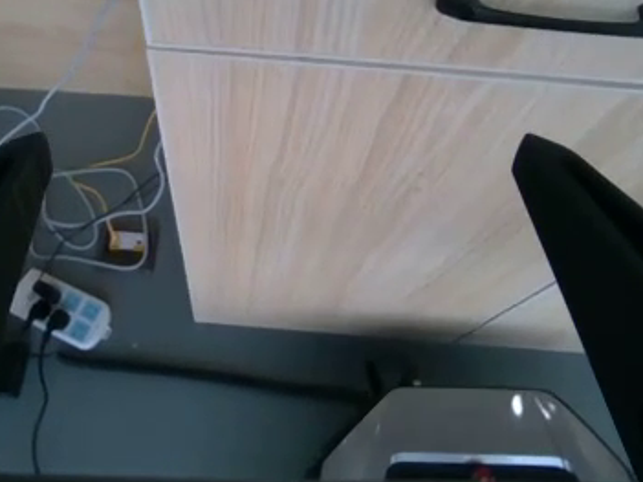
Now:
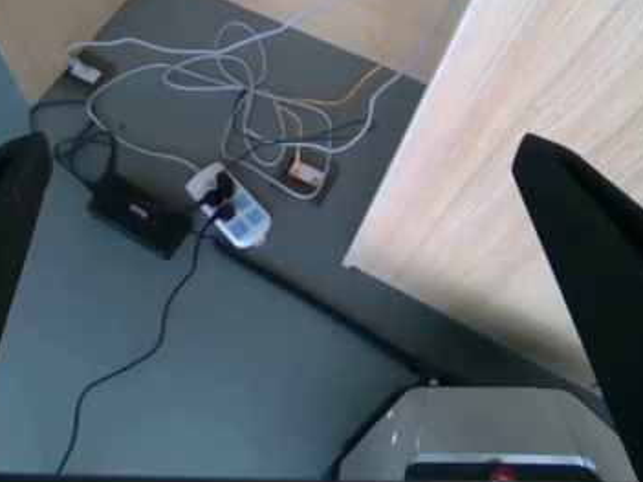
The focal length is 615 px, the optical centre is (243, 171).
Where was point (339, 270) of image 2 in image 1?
[195, 329]
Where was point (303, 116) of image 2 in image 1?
[101, 188]
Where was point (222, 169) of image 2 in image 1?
[39, 276]
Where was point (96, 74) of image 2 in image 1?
out of view
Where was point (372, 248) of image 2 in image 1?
[212, 307]
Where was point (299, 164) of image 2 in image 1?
[116, 234]
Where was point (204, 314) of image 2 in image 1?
[74, 438]
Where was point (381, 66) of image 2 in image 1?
hidden
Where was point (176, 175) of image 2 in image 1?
out of view
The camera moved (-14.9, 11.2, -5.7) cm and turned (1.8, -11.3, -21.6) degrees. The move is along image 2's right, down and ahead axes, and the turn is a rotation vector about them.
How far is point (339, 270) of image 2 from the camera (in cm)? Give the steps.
Match in image 1: (195, 329)
Lens distortion: small
Corrected for the turn = (195, 329) rotated by (-1.8, 11.3, 21.6) degrees = (255, 342)
Parallax in x = 255 - 339 = -84 px
Pixels from centre = 255 - 243 = 12 px
Depth = (focal length · move right - pixels from centre · move ahead) / parallax = (615 · (-14.9) - 12 · (-5.7)) / (-84) = (-9163.5 - (-68.4)) / (-84) = -9095.1 / (-84) = 108.3 cm
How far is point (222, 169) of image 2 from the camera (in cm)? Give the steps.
Match in image 1: (39, 276)
Lens distortion: small
Corrected for the turn = (39, 276) rotated by (-1.8, 11.3, 21.6) degrees = (137, 233)
Parallax in x = 137 - 222 = -85 px
Pixels from centre = 137 - 243 = -106 px
Depth = (focal length · move right - pixels from centre · move ahead) / parallax = (615 · (-14.9) - (-106) · (-5.7)) / (-85) = (-9163.5 - 604.2) / (-85) = -9767.7 / (-85) = 114.9 cm
